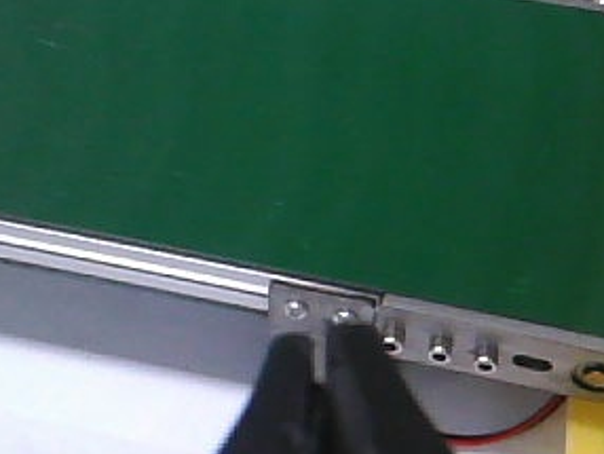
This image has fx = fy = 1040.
Pixel <218, 370> has a depth from the camera of thirty-seven centimetres.
The camera sees pixel <539, 406> at a depth of thirty-seven centimetres.
The distance between the lens and pixel <220, 161> is thirty-four centimetres.
In camera coordinates, pixel <243, 381> has a depth of thirty-seven centimetres.
A string stretched from pixel <539, 406> to pixel <220, 161> would measure fourteen centimetres.
Pixel <11, 351> and pixel <243, 381> sit about eight centimetres from each other.
From the lens, pixel <77, 87> is about thirty-six centimetres away.
